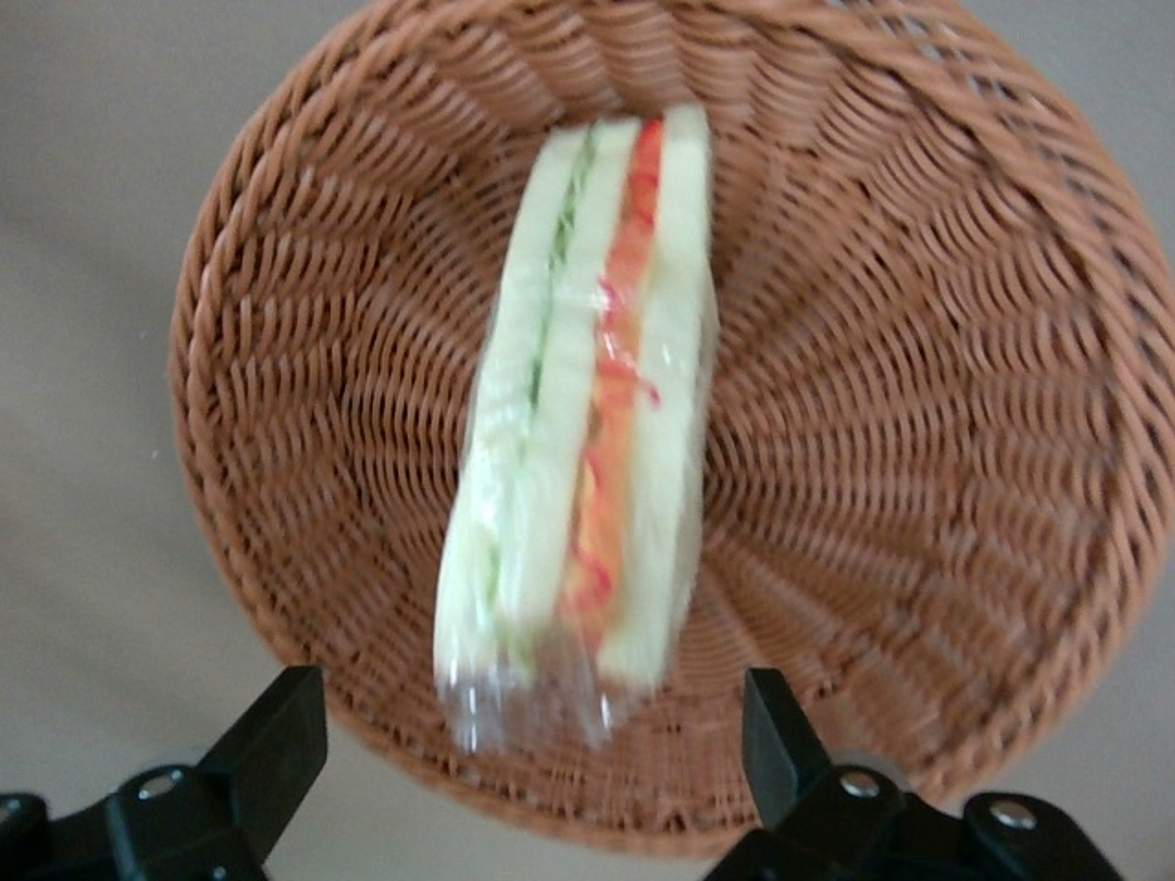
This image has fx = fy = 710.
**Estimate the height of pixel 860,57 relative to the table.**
It's 55mm up.

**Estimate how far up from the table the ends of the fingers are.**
The tips are 116mm up.

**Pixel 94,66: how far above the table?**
Its height is 0mm.

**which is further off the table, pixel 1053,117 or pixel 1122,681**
It's pixel 1053,117.

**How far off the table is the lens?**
It's 242mm up.

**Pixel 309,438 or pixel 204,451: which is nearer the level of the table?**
It's pixel 309,438.

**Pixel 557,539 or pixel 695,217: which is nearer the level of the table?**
It's pixel 695,217.

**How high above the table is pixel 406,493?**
Its height is 16mm.

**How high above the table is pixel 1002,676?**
Its height is 49mm.

